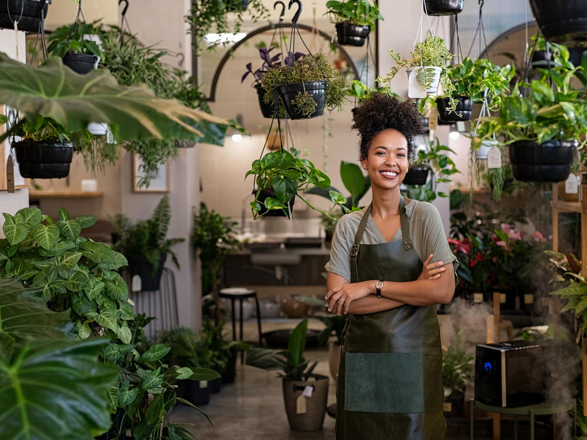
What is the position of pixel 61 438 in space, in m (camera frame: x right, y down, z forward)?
(-0.40, 0.38, 1.24)

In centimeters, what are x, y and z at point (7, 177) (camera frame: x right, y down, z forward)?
(-126, -19, 317)

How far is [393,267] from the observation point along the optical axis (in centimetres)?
276

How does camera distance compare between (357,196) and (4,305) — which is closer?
(4,305)

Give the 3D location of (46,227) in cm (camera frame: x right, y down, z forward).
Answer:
(-96, 3, 280)

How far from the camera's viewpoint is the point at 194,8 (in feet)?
18.8

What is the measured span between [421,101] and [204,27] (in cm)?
256

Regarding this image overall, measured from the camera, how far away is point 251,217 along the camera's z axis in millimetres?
9456

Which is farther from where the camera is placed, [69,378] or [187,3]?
[187,3]

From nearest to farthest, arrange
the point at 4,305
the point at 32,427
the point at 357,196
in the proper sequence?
the point at 32,427
the point at 4,305
the point at 357,196

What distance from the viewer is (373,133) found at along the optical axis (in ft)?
9.24

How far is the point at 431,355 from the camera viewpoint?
271 cm

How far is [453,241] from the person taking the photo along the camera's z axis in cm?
487

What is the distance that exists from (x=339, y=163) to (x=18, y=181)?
5.92 metres

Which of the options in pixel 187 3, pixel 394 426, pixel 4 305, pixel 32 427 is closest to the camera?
pixel 32 427

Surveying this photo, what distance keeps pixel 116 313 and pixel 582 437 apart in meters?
2.36

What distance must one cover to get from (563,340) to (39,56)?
639 cm

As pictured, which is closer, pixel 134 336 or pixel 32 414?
pixel 32 414

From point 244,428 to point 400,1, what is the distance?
11.0 feet

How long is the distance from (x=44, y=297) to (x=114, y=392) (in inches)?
16.6

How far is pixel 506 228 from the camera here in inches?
195

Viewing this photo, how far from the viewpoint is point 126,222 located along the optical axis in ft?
18.7

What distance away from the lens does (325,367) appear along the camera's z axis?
671 cm
